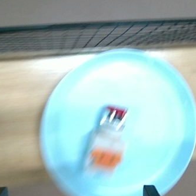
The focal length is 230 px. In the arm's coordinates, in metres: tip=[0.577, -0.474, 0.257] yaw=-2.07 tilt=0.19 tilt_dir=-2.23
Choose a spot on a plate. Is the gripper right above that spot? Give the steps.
Plate: at (160, 108)
Going straight down, the gripper lands at: (64, 144)
Error right in the image ≈ 0.124 m
Error up in the image ≈ 0.040 m
Image right, in the arm's axes = (cos(yaw), sin(yaw)) = (cos(-2.07), sin(-2.07)) = (-0.479, -0.878)
Image up, in the arm's axes = (-sin(yaw), cos(yaw)) = (0.878, -0.479)
Move = error right * image right + error up * image up = 0.124 * (-0.479, -0.878) + 0.040 * (0.878, -0.479) = (-0.024, -0.128) m
New position = tip + move = (0.577, -0.474) + (-0.024, -0.128) = (0.553, -0.602) m
Length of the move = sqrt((-0.024)^2 + (-0.128)^2) = 0.130 m
Lined up (within 0.02 m)? 0.130 >= 0.02, so no
